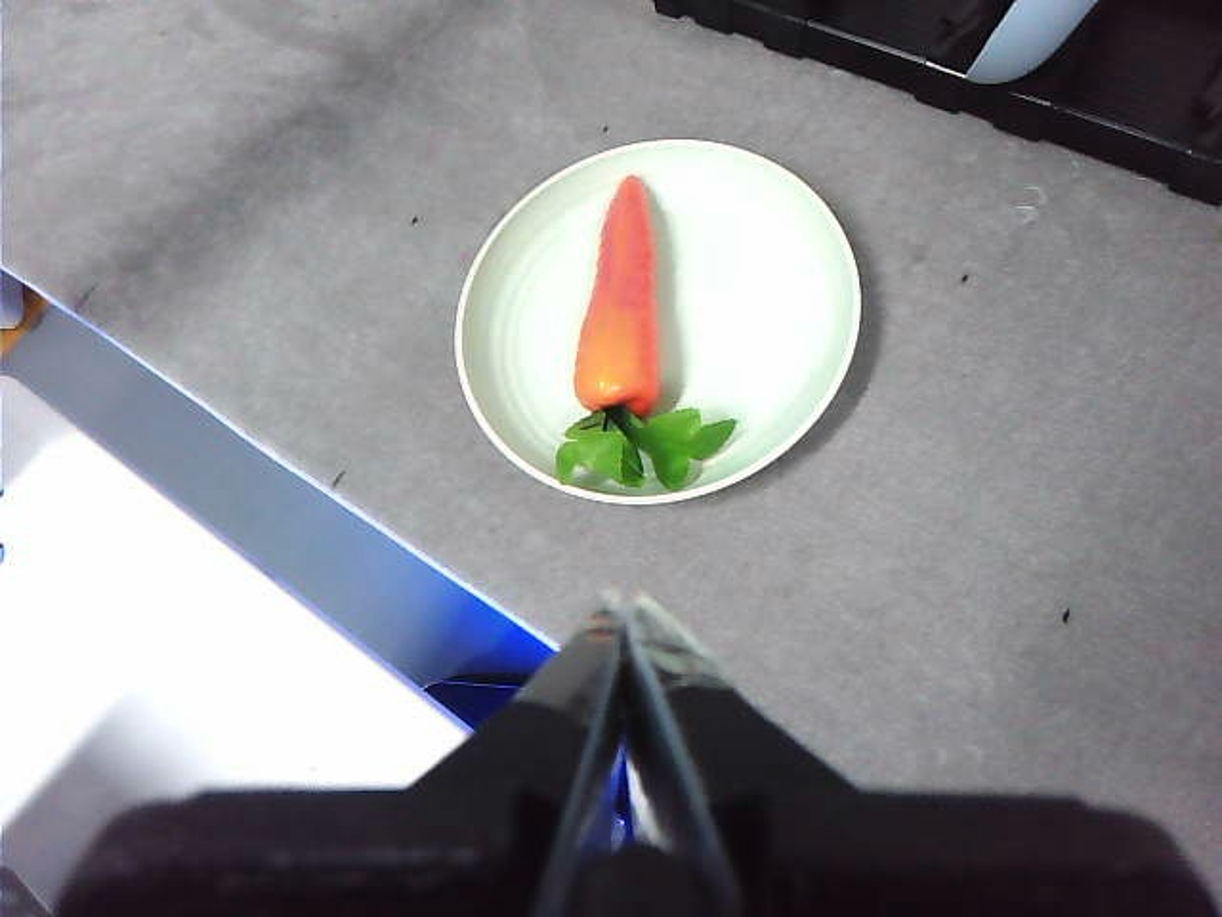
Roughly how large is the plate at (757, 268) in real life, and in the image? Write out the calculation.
Actual size ≈ 19.5 cm
Opposite edges: (473, 414), (841, 230)
Size in pixels = √((841 − 473)² + (414 − 230)²) = 411 px
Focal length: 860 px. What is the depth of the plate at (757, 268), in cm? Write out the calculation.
Depth = focal length × actual size / size in pixels = 860 × 19.5 / 411 = 40.8 cm
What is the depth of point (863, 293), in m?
0.424
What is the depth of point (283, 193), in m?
0.517
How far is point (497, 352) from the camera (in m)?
0.434
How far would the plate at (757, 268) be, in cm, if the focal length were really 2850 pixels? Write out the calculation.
Depth = focal length × actual size / size in pixels = 2850 × 19.5 / 411 = 135.2 cm
